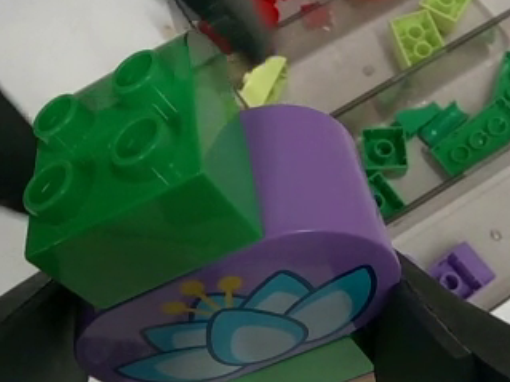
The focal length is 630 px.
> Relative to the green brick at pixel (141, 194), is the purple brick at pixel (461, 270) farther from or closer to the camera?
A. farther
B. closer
A
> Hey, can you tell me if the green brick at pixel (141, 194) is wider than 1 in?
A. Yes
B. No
A
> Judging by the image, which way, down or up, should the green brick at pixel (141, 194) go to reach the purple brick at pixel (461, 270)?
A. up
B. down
B
